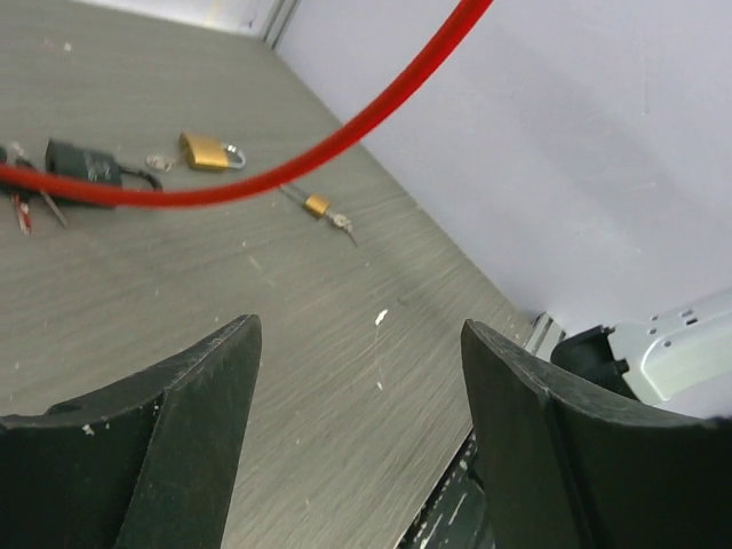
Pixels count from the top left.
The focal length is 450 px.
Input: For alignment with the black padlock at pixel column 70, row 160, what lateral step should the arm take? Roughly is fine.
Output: left by 0.24 m
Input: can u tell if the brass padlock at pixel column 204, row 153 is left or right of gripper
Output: left
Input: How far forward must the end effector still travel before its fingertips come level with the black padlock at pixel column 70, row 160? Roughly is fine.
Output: 0.22 m
